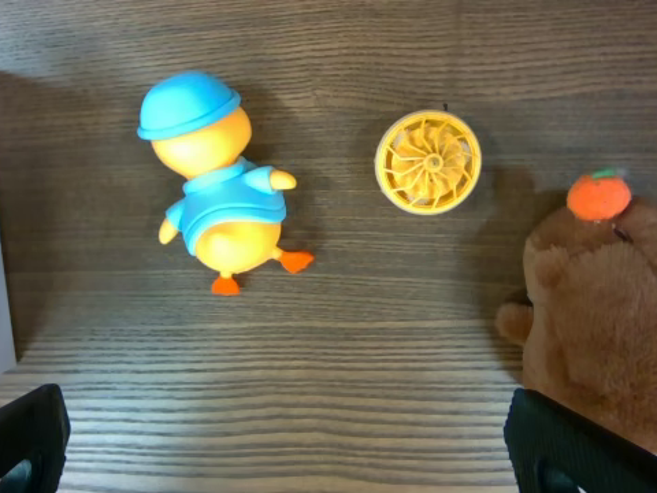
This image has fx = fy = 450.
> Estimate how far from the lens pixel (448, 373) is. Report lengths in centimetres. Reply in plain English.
From where the picture was taken, pixel (448, 373) is about 26.8 cm away.
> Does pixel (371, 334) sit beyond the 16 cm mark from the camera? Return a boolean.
true
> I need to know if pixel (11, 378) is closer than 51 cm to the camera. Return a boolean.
true
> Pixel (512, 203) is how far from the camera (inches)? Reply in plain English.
The depth of pixel (512, 203) is 9.9 in.
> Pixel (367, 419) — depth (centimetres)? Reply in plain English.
Pixel (367, 419) is at a depth of 27.4 cm.
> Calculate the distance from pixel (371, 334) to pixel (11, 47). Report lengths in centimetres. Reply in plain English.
Between pixel (371, 334) and pixel (11, 47), the distance is 27.3 cm.
